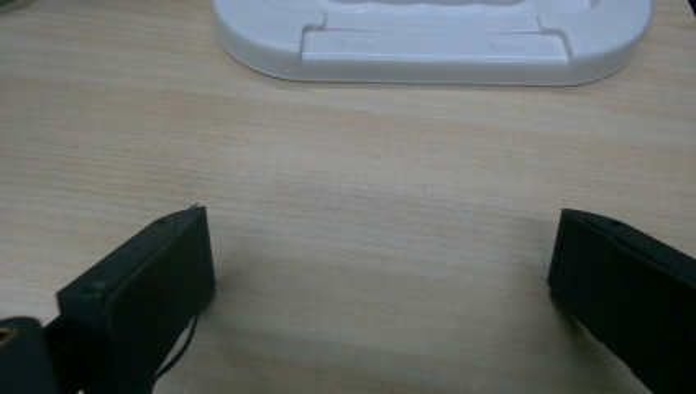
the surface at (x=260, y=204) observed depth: 4.3 inches.
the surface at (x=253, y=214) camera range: 4.2 inches.
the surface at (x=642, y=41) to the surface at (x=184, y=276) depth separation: 2.9 inches.
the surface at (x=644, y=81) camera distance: 5.2 inches.
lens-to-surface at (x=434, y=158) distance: 4.6 inches.
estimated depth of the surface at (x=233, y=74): 5.3 inches.
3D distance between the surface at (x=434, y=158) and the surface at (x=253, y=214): 2.4 inches.
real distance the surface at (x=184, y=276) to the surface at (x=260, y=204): 1.7 inches.
